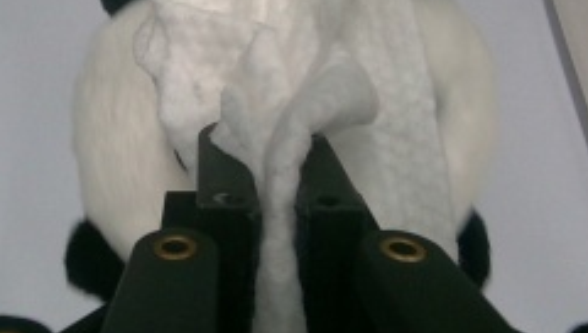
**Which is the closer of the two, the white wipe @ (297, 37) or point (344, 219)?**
point (344, 219)

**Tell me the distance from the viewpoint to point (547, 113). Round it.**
roughly 0.29 m

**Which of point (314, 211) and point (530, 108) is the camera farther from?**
point (530, 108)

